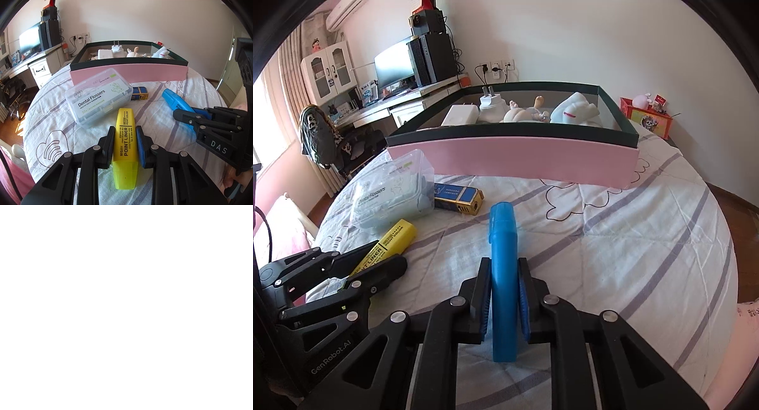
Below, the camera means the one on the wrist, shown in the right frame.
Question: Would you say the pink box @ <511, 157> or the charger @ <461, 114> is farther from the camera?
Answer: Farther: the charger

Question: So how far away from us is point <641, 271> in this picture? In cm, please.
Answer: Close to 10.5 centimetres.

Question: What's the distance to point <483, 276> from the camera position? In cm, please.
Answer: Roughly 9.8 centimetres.

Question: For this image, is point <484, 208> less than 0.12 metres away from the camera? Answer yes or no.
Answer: No.

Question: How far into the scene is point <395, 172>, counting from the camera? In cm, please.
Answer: 15.1 centimetres, roughly.

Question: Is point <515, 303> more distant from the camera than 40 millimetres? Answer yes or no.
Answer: Yes.

